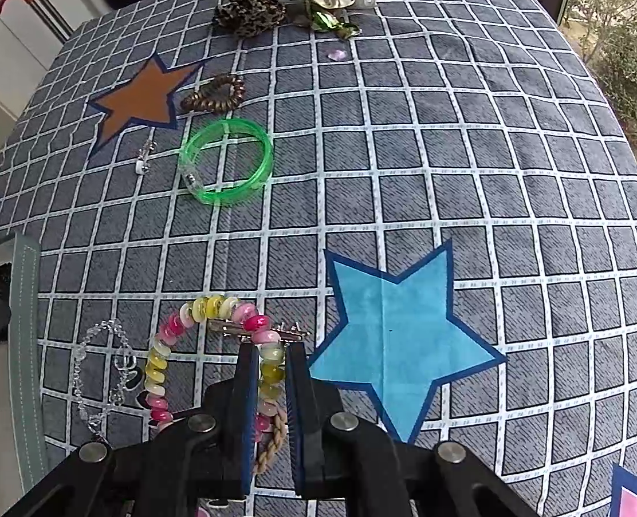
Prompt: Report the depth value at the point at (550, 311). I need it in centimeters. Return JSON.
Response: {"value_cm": 20.4}

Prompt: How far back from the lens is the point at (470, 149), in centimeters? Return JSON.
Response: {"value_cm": 25.3}

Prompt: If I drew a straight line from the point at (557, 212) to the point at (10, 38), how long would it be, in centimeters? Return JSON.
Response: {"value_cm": 128.2}

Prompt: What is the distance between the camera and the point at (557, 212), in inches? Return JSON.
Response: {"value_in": 9.0}

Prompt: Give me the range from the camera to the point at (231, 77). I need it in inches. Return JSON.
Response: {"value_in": 11.1}

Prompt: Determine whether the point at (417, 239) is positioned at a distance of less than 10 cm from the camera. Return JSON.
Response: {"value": false}

